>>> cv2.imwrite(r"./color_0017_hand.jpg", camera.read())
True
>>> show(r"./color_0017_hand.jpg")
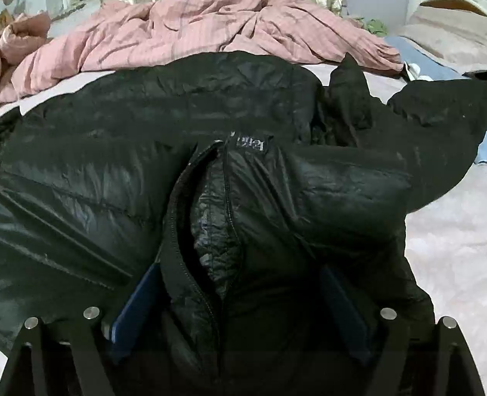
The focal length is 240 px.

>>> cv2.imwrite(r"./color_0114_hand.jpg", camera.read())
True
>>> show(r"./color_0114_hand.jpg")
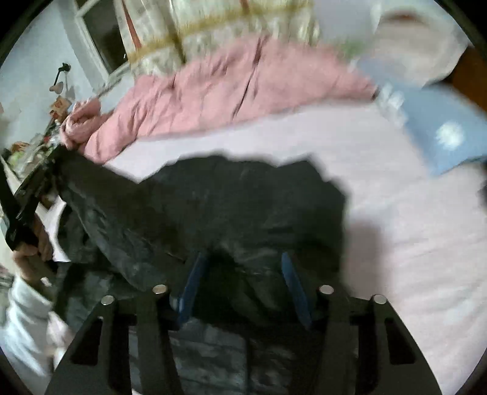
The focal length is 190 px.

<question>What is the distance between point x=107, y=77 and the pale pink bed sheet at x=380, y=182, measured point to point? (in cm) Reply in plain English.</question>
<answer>approx 202.7 cm</answer>
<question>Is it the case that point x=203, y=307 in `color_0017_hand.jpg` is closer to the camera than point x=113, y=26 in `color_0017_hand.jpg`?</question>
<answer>Yes.</answer>
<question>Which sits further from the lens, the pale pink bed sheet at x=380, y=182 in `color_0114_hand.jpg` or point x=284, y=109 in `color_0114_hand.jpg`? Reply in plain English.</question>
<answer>Point x=284, y=109 in `color_0114_hand.jpg`, by depth.</answer>
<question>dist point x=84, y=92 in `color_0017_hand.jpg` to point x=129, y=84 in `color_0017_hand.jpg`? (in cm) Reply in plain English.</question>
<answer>About 9.1 cm, straight-line.</answer>
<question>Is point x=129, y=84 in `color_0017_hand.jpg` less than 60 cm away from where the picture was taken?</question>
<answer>Yes.</answer>
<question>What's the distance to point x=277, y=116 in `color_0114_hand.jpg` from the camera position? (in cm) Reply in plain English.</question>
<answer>Maybe 43.9 cm.</answer>
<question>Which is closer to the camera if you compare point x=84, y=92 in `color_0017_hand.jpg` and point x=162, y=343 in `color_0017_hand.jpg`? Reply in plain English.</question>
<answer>That's point x=162, y=343 in `color_0017_hand.jpg`.</answer>
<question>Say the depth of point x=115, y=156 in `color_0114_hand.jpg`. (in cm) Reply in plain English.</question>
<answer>I'd say 63.3 cm.</answer>
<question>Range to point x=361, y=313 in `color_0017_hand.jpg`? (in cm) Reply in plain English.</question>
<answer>Approximately 6.6 cm.</answer>
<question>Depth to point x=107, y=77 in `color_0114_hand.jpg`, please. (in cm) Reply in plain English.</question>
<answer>Roughly 106.5 cm.</answer>
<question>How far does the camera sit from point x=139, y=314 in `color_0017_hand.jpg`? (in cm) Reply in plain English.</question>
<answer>I'd say 7.6 cm.</answer>
